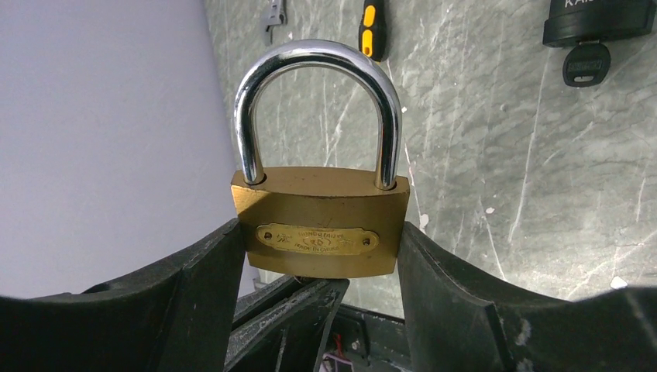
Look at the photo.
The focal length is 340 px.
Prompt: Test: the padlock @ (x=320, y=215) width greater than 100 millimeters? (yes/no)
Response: no

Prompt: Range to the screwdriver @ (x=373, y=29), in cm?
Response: Approximately 36.2 centimeters.

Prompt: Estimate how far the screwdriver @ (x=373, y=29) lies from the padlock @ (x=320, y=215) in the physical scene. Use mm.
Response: About 298 millimeters, straight-line.

